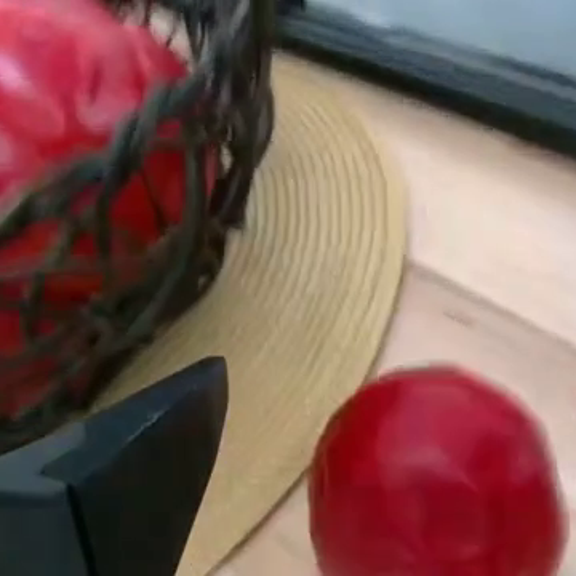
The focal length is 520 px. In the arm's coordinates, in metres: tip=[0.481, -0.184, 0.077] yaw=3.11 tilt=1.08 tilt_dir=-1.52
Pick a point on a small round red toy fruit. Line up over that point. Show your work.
Small round red toy fruit: at (436, 474)
Where the gripper would land: (412, 422)
Gap right in the image: about 0.004 m
Gap up in the image: about -0.012 m
Image right, in the arm's axes = (cos(yaw), sin(yaw)) = (cos(3.11), sin(3.11)) = (-1.000, 0.032)
Image up, in the arm's axes = (-sin(yaw), cos(yaw)) = (-0.032, -1.000)
Move = gap right * image right + gap up * image up = 0.004 * (-1.000, 0.032) + (-0.012) * (-0.032, -1.000) = (-0.004, 0.012) m
New position = tip + move = (0.481, -0.184) + (-0.004, 0.012) = (0.477, -0.172) m
Length of the move = sqrt((-0.004)^2 + 0.012^2) = 0.013 m
Lined up to begin with (within 0.02 m)? 0.013 < 0.02, so yes
